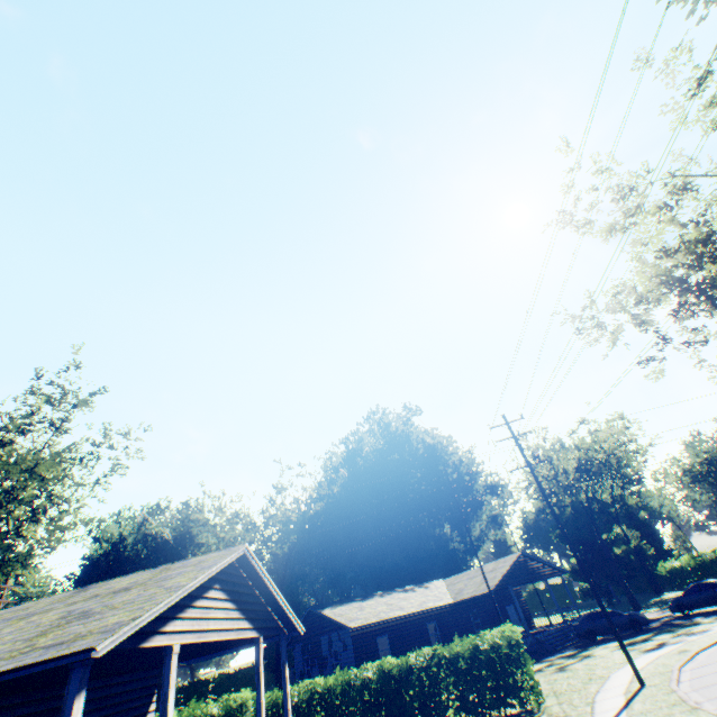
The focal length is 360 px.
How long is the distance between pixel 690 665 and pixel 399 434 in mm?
38426

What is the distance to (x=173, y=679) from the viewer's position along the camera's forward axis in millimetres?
7339

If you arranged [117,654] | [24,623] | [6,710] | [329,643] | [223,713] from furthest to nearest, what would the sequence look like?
[329,643] > [223,713] > [6,710] > [24,623] > [117,654]

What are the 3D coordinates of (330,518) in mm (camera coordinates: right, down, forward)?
(-3653, 21646, 47729)

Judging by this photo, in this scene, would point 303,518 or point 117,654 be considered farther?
point 303,518

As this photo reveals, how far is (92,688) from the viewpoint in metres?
10.9

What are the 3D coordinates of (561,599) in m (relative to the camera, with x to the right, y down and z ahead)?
(39.22, 47.06, 69.17)

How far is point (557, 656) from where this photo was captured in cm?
2392

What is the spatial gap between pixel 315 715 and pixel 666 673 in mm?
14276

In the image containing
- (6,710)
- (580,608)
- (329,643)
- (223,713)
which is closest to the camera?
(6,710)

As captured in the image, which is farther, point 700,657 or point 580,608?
point 580,608

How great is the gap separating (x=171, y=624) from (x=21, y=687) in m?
3.82

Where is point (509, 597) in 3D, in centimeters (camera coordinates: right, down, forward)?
(1467, 2340, 3471)

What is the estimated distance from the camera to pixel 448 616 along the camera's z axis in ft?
99.2

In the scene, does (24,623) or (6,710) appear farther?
(6,710)

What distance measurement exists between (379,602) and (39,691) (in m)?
25.9

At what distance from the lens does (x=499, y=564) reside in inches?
1238

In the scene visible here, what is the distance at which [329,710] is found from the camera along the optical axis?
15.0 meters

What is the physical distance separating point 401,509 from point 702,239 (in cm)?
4255

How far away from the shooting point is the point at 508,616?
33.3 m

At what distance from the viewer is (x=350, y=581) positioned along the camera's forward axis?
149 ft

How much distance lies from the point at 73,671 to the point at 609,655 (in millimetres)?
25963

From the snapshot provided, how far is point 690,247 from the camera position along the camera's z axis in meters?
13.9
